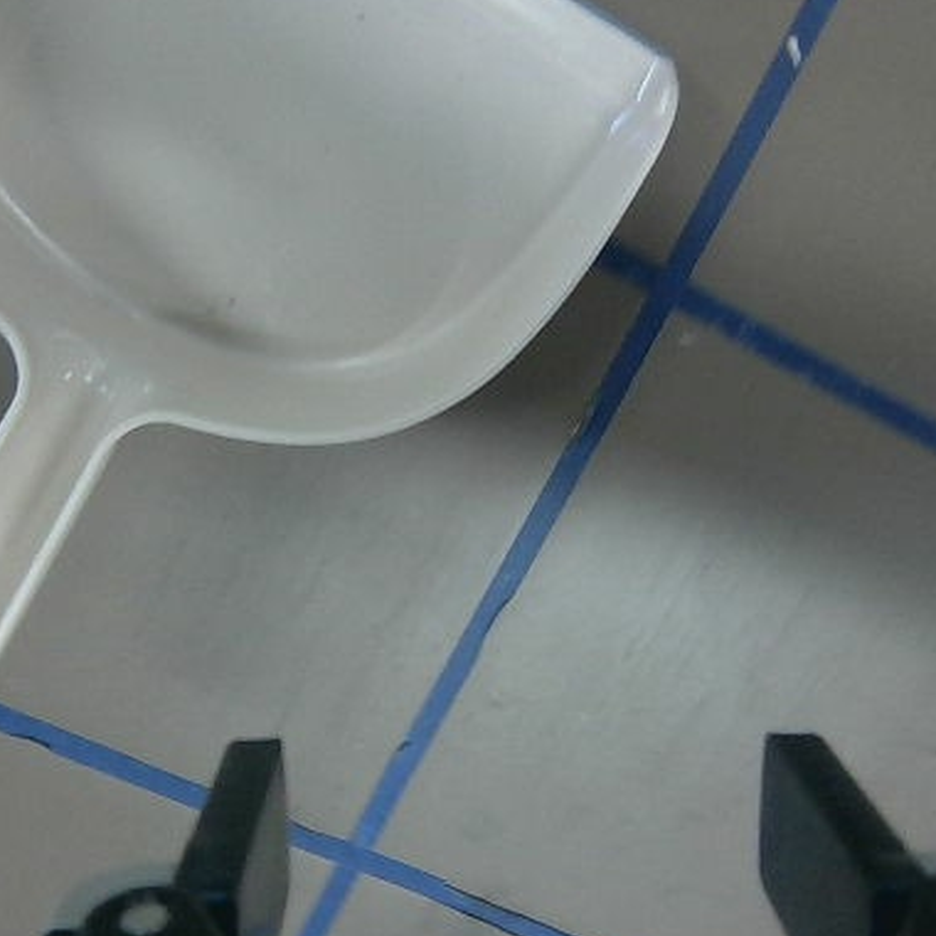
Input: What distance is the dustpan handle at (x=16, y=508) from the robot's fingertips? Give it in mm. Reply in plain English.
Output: Measured at the fingertips, my distance to the dustpan handle at (x=16, y=508) is 209 mm.
